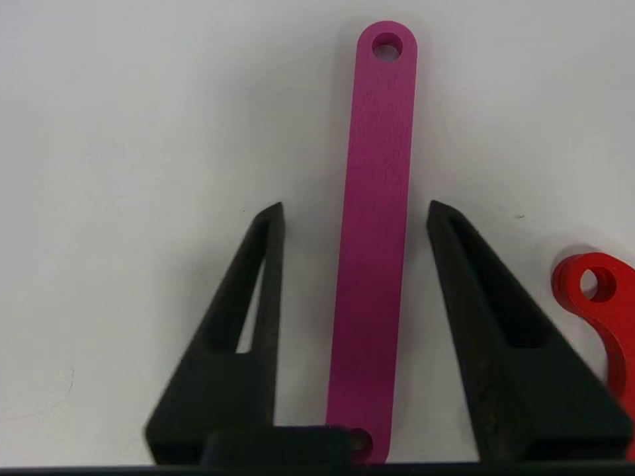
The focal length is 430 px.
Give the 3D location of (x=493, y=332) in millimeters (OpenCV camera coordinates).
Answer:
(33, 18, 79)

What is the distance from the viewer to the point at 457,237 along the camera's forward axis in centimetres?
10.4

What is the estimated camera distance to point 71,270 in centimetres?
13.3

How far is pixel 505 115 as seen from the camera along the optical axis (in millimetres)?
132

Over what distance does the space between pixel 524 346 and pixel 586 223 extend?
0.212 ft

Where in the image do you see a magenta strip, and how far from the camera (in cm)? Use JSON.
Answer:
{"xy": [372, 225], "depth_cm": 12.1}

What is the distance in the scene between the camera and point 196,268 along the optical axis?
0.429 feet

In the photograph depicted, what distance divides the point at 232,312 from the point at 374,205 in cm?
5.3

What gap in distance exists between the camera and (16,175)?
137mm

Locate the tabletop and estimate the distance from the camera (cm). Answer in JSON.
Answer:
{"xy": [72, 166], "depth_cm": 13.7}

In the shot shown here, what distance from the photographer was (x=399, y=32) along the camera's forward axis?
126 mm

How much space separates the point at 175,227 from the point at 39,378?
0.06 metres

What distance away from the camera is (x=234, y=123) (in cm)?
13.6

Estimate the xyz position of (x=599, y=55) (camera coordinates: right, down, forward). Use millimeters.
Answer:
(90, -58, 132)

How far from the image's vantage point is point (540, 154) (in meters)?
0.13

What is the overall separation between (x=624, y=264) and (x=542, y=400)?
0.07 metres
